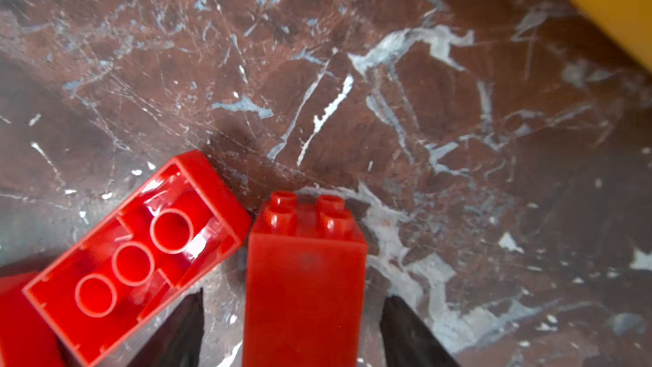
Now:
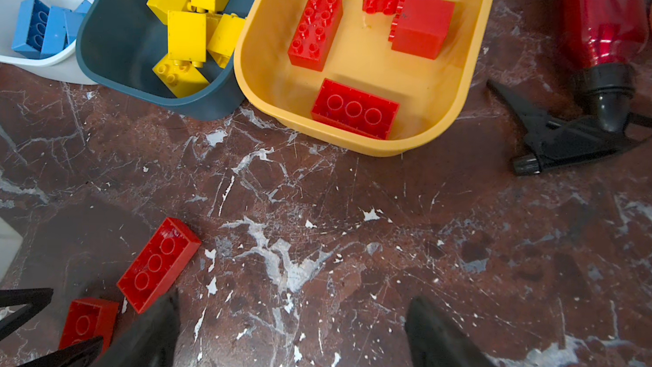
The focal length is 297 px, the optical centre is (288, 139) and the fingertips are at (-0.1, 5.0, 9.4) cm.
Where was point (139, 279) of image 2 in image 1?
[89, 291]
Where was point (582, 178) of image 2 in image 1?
out of view
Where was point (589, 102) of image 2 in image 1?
out of view
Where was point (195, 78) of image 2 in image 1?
out of view
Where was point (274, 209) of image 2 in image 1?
[437, 187]
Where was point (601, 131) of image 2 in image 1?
out of view
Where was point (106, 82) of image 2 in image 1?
out of view
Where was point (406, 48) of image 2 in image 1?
out of view
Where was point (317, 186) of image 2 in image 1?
[555, 166]
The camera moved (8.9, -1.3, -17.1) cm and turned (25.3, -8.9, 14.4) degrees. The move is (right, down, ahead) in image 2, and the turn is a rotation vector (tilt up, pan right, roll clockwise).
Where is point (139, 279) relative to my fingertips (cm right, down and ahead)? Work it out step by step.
In image 1: (89, 291)
Lens distortion: small
Without the rotation = (89, 291) rotated by (-25.3, 8.9, -14.4) degrees = (152, 559)
Disparity in y = 559 − 279 = 280 px
Pixels from centre = 559 − 139 = 420 px
Depth = (focal length × move down − pixels from centre × move ahead) / disparity = (297 × (-1.3) − 420 × (-17.1)) / 280 = (-386.1 − (-7182)) / 280 = 6795.9 / 280 = 24.3 cm
Right of the camera ≈ -12.1 cm
Down from the camera ≈ 10.7 cm
From the fingertips = (right, down, depth) − fingertips = (-12.1, 10.7, 24.3) − (-0.1, 5.0, 9.4) = (-12.0, 5.7, 14.9) cm
Between the fingers? no
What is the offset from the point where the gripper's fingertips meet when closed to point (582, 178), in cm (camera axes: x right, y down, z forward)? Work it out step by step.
In image 1: out of view, so can't triangulate
Estimated depth ≈ 21.1 cm
Right of the camera ≈ 20.9 cm
Down from the camera ≈ 2.6 cm
From the fingertips = (right, down, depth) − fingertips = (20.9, 2.6, 21.1) − (-0.1, 5.0, 9.4) = (21.0, -2.4, 11.7) cm
Between the fingers? no
